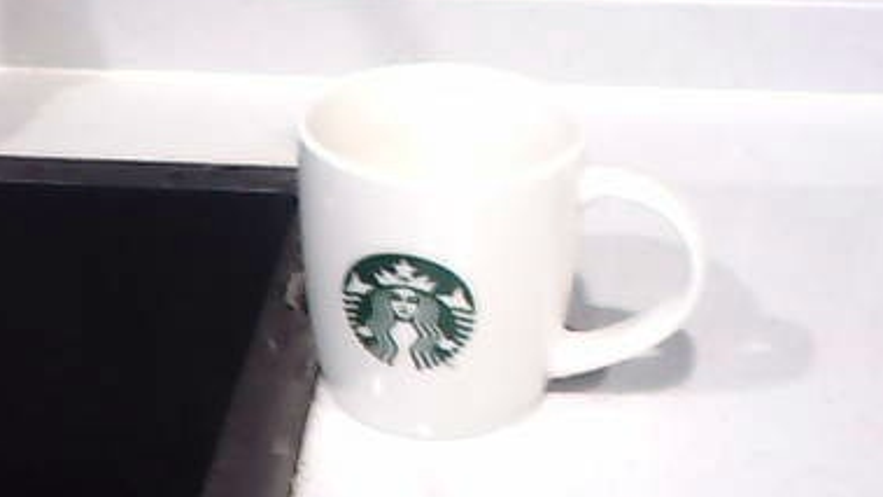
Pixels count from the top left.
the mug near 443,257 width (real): 4.5 inches
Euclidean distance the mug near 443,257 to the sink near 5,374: 11.6 inches
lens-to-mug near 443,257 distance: 11.4 inches
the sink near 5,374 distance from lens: 19.5 inches
